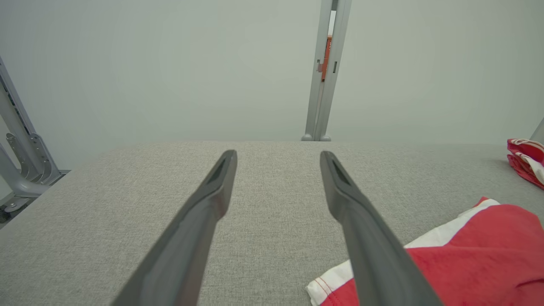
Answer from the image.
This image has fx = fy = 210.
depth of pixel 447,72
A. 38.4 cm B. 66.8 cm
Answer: B. 66.8 cm
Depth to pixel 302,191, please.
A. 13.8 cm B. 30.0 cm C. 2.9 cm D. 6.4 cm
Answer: B. 30.0 cm
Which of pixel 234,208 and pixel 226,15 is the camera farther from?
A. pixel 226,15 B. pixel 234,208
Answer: A. pixel 226,15
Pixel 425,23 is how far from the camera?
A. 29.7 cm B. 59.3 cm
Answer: B. 59.3 cm
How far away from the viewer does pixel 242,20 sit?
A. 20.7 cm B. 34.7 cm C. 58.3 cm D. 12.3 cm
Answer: C. 58.3 cm
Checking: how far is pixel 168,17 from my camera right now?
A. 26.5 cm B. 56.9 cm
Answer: B. 56.9 cm
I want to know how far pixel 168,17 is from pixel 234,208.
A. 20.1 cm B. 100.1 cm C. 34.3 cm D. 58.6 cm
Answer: D. 58.6 cm
